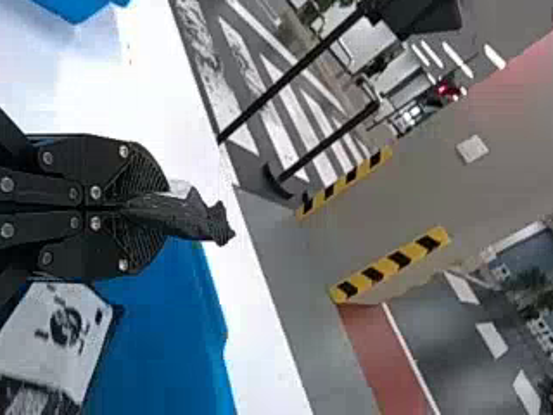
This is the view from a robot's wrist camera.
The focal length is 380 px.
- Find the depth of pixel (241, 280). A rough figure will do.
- 0.4 metres
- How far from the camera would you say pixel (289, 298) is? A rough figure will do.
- 2.0 metres
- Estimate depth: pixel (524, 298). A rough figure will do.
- 11.1 metres
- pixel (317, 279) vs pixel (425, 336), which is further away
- Pixel (425, 336)
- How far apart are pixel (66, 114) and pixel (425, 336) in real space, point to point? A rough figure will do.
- 3.8 metres
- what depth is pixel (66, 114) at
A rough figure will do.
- 0.4 metres
